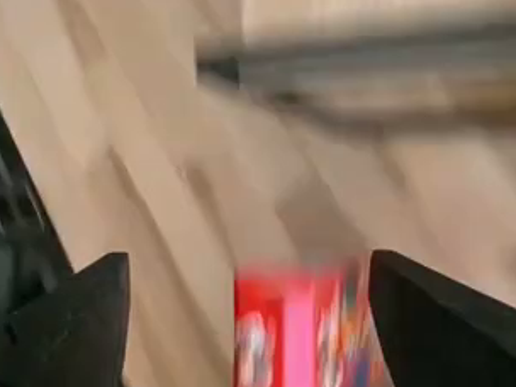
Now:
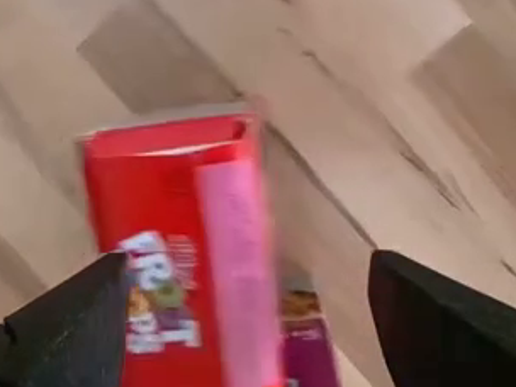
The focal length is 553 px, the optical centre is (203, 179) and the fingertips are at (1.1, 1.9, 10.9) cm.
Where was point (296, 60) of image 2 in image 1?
[411, 232]
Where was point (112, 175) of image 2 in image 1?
[245, 289]
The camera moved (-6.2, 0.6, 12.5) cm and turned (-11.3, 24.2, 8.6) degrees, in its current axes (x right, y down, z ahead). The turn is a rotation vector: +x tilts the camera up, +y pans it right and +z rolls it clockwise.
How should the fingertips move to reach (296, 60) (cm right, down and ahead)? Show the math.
In image 1: (411, 232)
Lens distortion: small
With the camera's turn undone = (411, 232) rotated by (11.3, -24.2, -8.6) degrees = (166, 109)
Shift in x = 166 - 296 = -130 px
Pixels from centre = 166 - 203 = -37 px
Depth = (focal length * move right - pixels from centre * move ahead) / shift = (553 * (-6.2) - (-37) * 12.5) / (-130) = (-3428.6 - (-462.5)) / (-130) = -2966.1 / (-130) = 22.8 cm
Right of the camera = (x - centre x) * depth / focal length = (296 - 203) * 22.8 / 553 = 3.8 cm
Down from the camera = (y - centre y) * depth / focal length = (60 - 179) * 22.8 / 553 = -4.9 cm
Offset = (right, down, depth) - fingertips = (3.8, -4.9, 22.8) - (1.1, 1.9, 10.9) = (2.7, -6.8, 11.9) cm
Is that point where the fingertips would close? no
